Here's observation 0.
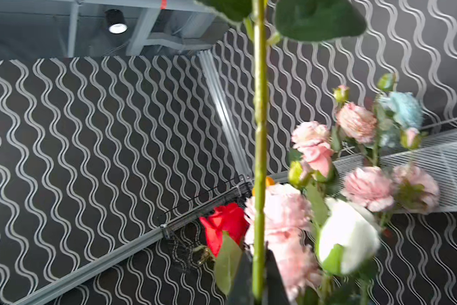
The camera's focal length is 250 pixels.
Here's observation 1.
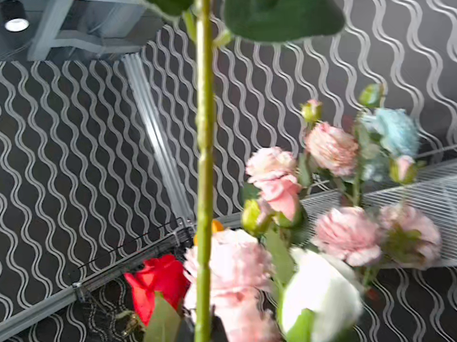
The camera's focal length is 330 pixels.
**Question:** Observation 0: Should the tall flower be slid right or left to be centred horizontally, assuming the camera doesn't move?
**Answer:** Left

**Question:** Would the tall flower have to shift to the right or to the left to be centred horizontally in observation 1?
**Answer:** Left

